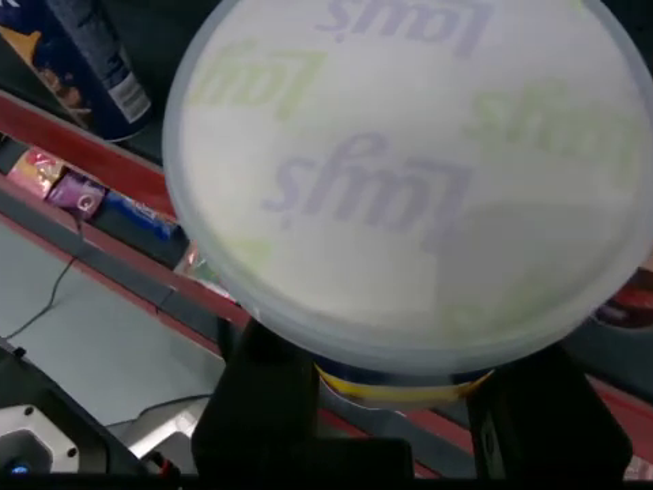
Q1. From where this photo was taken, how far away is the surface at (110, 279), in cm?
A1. ~126.0 cm.

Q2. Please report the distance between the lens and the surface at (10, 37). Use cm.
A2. ~28.7 cm.

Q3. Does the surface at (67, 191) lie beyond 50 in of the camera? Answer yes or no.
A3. No.

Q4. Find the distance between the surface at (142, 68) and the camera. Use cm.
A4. ~41.4 cm.

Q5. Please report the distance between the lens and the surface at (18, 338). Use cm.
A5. ~132.2 cm.

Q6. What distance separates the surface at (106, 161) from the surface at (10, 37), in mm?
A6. ~109 mm.

